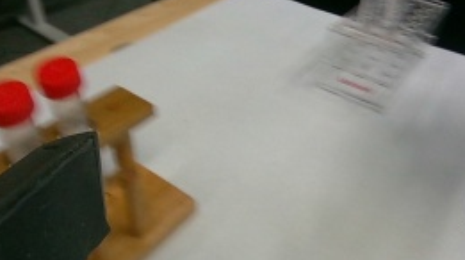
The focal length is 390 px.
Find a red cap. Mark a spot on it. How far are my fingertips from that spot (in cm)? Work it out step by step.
Where the fingertips would meet: at (284, 159), depth ~ 11.4 cm
Red cap: at (8, 100), depth ~ 16.6 cm
Ahead = object depth - fingertip depth = 16.6 - 11.4 = 5.2 cm
Right of the fingertips ~ -11.5 cm
Down from the fingertips ~ -2.2 cm
Straight-line distance = sqrt(ahead**2 + right**2 + down**2) = sqrt(5.2**2 + (-11.5)**2 + (-2.2)**2) = 12.8 cm
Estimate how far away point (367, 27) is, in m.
0.398
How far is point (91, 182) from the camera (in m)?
0.080
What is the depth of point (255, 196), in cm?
30.6
